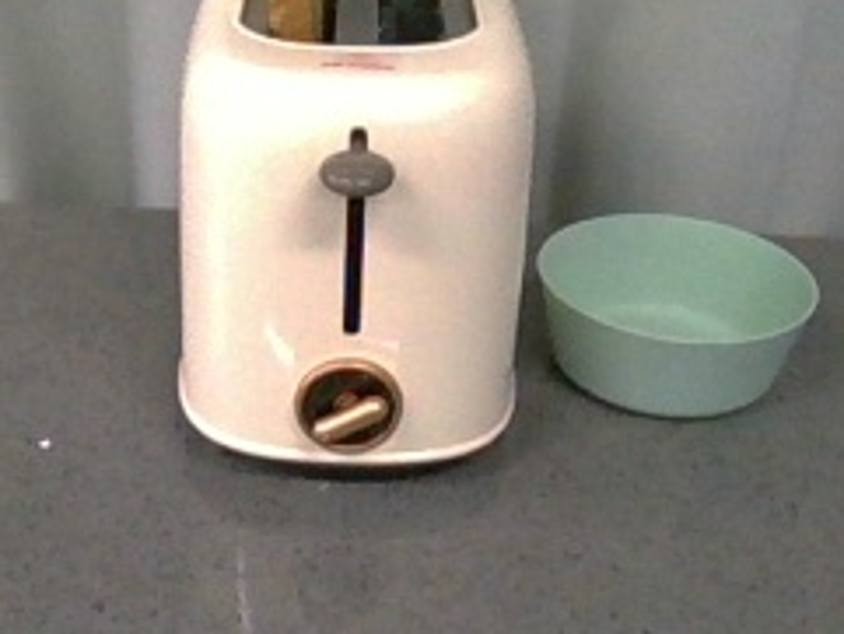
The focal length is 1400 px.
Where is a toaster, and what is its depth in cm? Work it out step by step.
Position in the image: (355, 169)
Edge pixels: (180, 199), (527, 199)
Apparent size = 527 - 180 = 347 px
Physical size ≈ 12.4 cm
Distance from the camera = focal length * physical size / apparent size = 1400 * 12.4 / 347 = 50.0 cm
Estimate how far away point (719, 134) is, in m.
0.73
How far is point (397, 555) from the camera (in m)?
0.51
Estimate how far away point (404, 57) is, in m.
0.48
